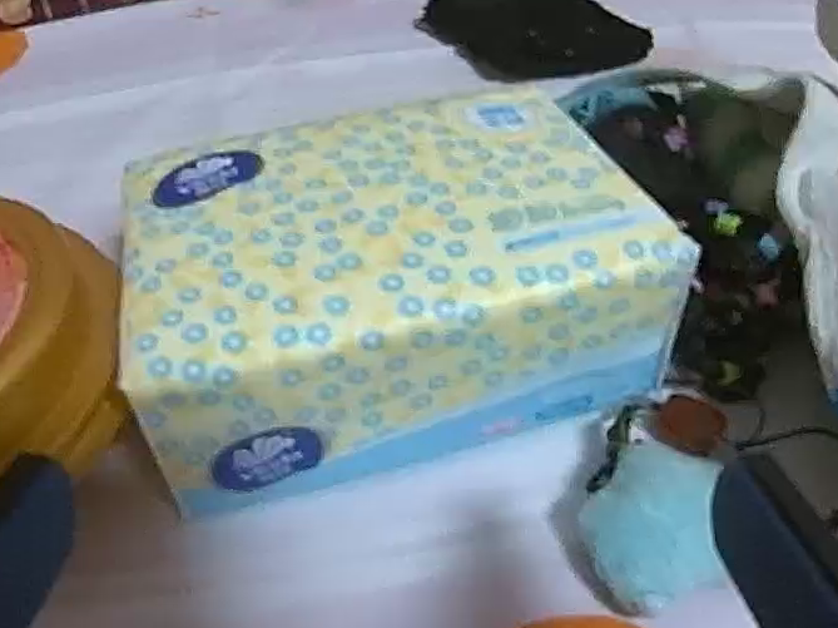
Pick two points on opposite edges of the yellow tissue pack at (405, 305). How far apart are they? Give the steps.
Physical size ≈ 9.6 cm
Edge pixels: (363, 111), (439, 456)
Size in the image = √((439 - 363)² + (456 - 111)²) = 353 px
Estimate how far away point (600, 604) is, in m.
0.155
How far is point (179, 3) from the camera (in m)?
0.453
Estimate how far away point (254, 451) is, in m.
0.165
